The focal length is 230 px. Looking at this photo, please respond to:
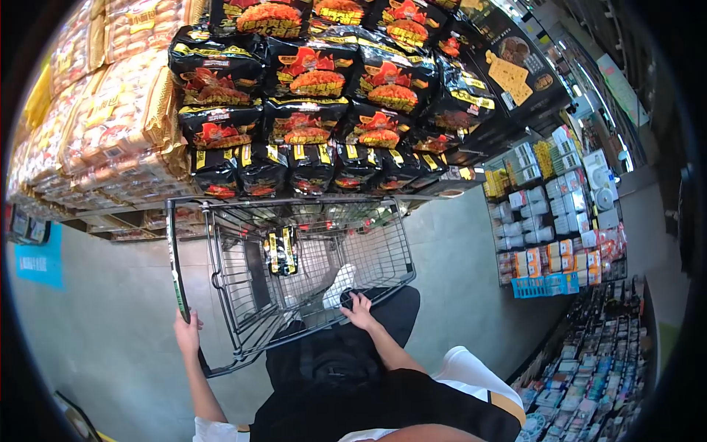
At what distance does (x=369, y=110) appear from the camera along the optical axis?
500 mm

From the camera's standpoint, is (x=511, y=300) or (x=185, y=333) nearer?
(x=185, y=333)

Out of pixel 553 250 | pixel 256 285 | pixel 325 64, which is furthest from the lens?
pixel 553 250

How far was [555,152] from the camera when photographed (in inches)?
53.83

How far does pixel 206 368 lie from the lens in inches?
15.94

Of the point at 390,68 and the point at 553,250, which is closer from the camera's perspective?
the point at 390,68

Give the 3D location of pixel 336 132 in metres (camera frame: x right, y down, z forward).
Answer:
(-0.040, -0.242, 0.590)

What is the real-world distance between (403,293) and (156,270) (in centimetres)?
155.9

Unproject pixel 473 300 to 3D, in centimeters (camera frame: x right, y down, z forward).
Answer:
(127.7, 82.8, 200.6)

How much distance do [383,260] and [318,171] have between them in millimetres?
687

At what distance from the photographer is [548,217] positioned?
5.666 ft

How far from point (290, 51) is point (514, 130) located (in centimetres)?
70.0

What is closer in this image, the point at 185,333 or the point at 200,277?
the point at 185,333

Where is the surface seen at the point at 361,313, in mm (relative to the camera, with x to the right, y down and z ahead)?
(33, 284, 654)

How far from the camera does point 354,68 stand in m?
0.411

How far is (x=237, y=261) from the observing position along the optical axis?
129.3cm

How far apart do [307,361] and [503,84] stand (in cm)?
91.9

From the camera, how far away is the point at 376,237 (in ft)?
3.850

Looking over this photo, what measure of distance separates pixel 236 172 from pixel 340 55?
0.358 m

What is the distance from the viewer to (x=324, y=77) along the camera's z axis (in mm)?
397

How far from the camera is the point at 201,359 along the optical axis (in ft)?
1.333

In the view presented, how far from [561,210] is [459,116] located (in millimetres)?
1935

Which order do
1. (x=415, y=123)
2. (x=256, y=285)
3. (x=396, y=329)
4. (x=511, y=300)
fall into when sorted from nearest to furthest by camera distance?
(x=415, y=123) → (x=396, y=329) → (x=256, y=285) → (x=511, y=300)
